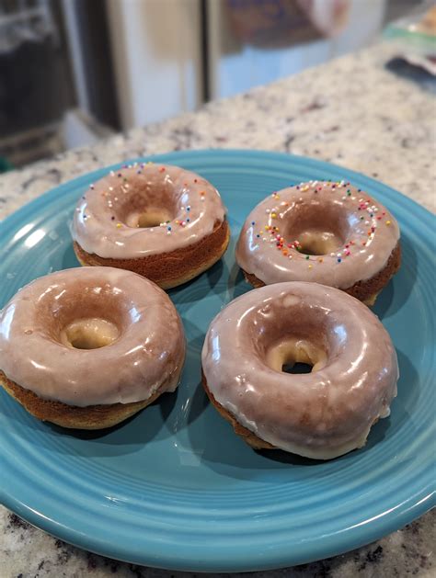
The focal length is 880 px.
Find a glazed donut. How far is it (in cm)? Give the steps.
Location: (299, 397)
Edge pixels: (205, 342), (395, 395)
Apparent size = √((395 − 205)² + (395 − 342)²) = 197 px
Physical size ≈ 8.2 cm
Distance from the camera = focal length × physical size / apparent size = 880 × 8.2 / 197 = 36.6 cm
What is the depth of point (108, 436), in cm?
37.6
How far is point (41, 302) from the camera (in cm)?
39.6
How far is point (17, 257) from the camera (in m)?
0.457
